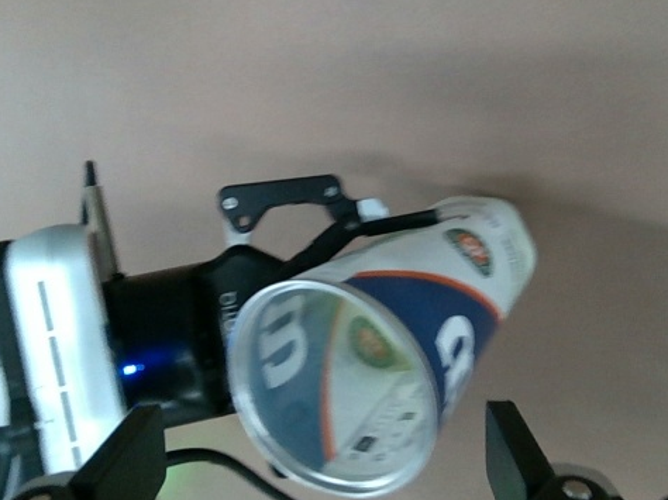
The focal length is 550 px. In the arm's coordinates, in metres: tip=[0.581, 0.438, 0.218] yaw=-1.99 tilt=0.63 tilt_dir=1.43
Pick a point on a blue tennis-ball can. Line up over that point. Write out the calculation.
Blue tennis-ball can: at (455, 296)
Where the gripper would land: (494, 270)
Error right in the picture ~ 0.004 m
Error up in the picture ~ 0.008 m (measured in the arm's xy plane; from this camera angle, the point appears below the landing spot)
Picture right, in the arm's axes = (cos(yaw), sin(yaw)) = (cos(-1.99), sin(-1.99)) = (-0.407, -0.913)
Picture up, in the arm's axes = (-sin(yaw), cos(yaw)) = (0.913, -0.407)
Move = error right * picture right + error up * picture up = 0.004 * (-0.407, -0.913) + 0.008 * (0.913, -0.407) = (0.006, -0.007) m
Target = tip + move = (0.581, 0.438) + (0.006, -0.007) = (0.587, 0.431) m
Length of the move = sqrt(0.006**2 + (-0.007)**2) = 0.009 m
Lined up already (within 0.02 m)? 0.009 < 0.02, so yes
